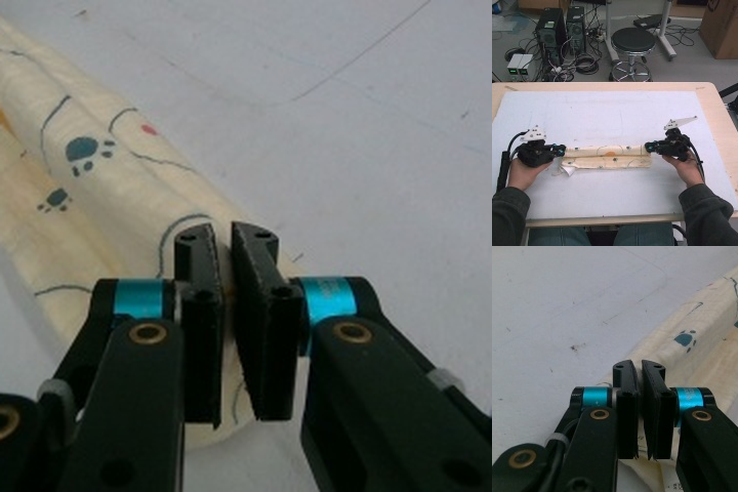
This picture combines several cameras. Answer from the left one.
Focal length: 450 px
Length of the straight line joining the cloth @ (49,134) and the surface at (359,306)?
128 mm
Which has the lower depth value, the cloth @ (49,134) or the surface at (189,287)?
the surface at (189,287)
depth of the surface at (431,117)
185 mm
